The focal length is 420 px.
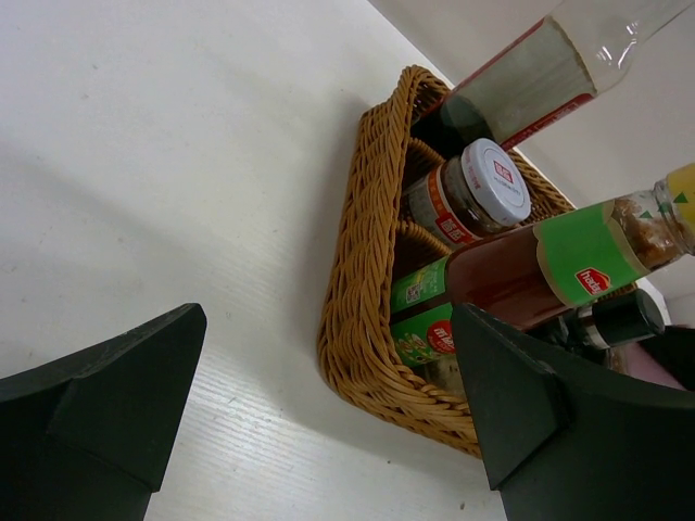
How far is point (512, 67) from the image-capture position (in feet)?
0.922

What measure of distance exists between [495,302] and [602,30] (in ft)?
0.626

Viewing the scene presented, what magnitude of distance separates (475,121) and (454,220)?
0.278ft

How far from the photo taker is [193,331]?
0.141m

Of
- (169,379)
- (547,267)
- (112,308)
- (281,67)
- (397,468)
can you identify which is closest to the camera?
(169,379)

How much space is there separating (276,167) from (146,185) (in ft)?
0.310

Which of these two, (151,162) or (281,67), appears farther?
(281,67)

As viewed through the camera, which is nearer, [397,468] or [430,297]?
[430,297]

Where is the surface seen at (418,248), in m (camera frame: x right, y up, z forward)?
(0.051, 0.012, 0.272)

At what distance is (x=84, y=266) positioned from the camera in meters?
0.201

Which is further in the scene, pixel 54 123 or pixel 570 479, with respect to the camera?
pixel 54 123

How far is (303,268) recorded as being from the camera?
11.09 inches

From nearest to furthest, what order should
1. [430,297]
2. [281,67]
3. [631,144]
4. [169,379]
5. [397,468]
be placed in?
[169,379] < [430,297] < [397,468] < [281,67] < [631,144]

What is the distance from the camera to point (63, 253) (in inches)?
7.76

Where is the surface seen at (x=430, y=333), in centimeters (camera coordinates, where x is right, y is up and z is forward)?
(4.9, -3.6, 22.6)

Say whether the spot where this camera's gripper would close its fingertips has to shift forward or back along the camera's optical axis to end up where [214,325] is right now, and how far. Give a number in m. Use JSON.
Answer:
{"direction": "forward", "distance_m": 0.079}

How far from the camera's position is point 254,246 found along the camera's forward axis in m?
0.264

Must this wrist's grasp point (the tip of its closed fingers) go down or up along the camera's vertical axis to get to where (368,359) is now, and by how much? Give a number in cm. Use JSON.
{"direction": "down", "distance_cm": 3.0}

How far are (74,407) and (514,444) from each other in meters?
0.093

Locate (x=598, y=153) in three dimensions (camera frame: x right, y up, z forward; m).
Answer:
(0.392, 0.171, 0.633)

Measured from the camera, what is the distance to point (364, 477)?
0.248m

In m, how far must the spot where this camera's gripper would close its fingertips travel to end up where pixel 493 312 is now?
0.092

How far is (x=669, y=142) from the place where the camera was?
59.5cm

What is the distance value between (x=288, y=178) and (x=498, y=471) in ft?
0.794

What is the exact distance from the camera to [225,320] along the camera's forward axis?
23.3 cm

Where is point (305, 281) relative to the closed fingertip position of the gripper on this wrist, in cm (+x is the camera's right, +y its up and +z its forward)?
(-1.7, 0.7, 12.9)
